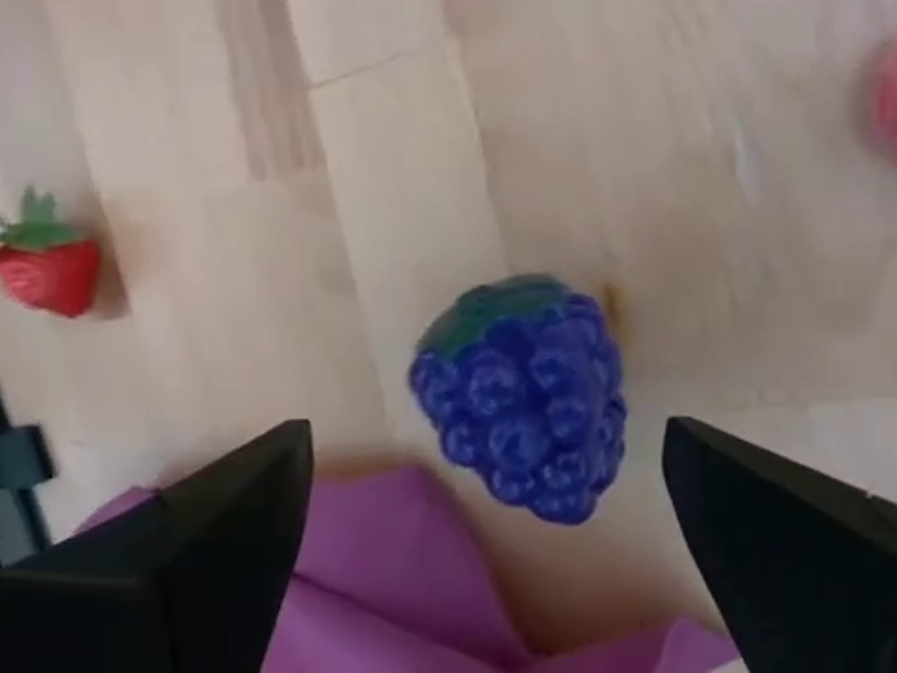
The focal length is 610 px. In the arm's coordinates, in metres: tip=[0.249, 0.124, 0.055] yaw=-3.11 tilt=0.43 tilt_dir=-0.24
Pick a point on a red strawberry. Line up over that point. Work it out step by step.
Red strawberry: at (49, 275)
Spot straight below the gripper: (517, 408)
Offset right in the picture: about -0.168 m
Offset up in the picture: about 0.016 m
Picture right, in the arm's axes = (cos(yaw), sin(yaw)) = (cos(-3.11), sin(-3.11)) = (-1.000, -0.032)
Picture up, in the arm's axes = (-sin(yaw), cos(yaw)) = (0.032, -1.000)
Move = offset right * picture right + offset up * picture up = -0.168 * (-1.000, -0.032) + 0.016 * (0.032, -1.000) = (0.169, -0.011) m
New position = tip + move = (0.249, 0.124) + (0.169, -0.011) = (0.418, 0.113) m
Distance to move = sqrt(0.169^2 + (-0.011)^2) = 0.169 m
Lined up already (within 0.02 m)? 0.169 >= 0.02, so no
